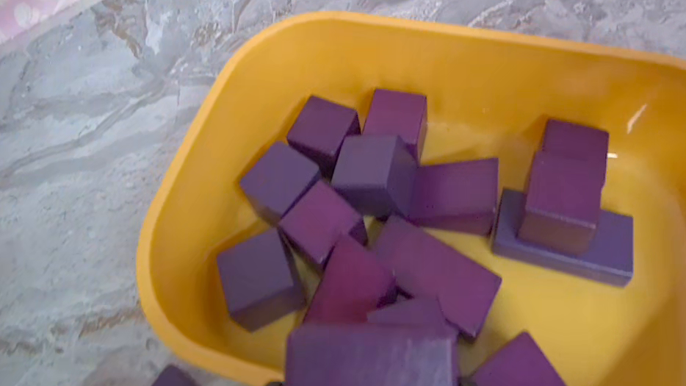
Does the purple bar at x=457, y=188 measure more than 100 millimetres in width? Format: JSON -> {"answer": false}
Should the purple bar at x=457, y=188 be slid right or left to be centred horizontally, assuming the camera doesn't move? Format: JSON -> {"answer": "left"}
